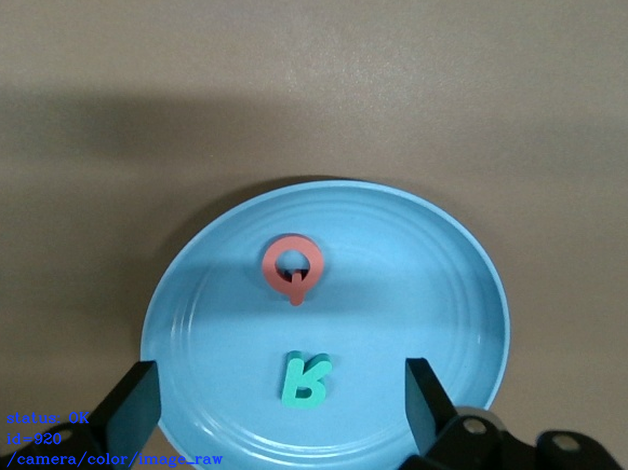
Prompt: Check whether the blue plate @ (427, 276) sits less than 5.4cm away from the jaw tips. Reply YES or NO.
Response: NO

